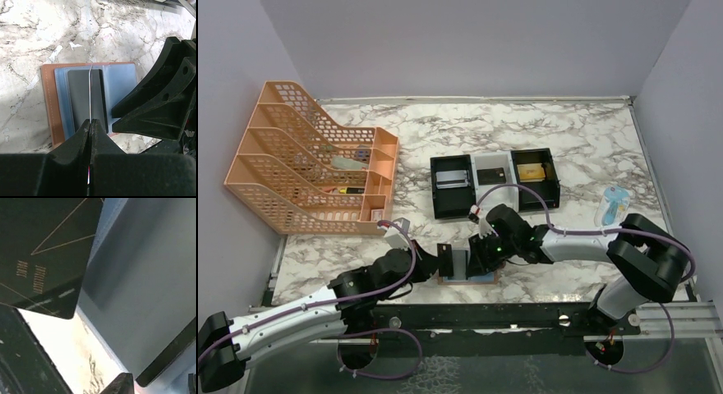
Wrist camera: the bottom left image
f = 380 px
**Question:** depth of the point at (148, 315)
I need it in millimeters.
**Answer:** 150

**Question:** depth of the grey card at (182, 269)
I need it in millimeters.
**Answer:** 135

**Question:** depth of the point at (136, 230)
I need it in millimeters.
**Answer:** 147

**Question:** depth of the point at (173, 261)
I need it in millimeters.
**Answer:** 137

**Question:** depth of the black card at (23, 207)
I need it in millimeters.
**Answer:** 123

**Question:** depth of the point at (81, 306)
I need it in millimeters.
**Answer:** 179

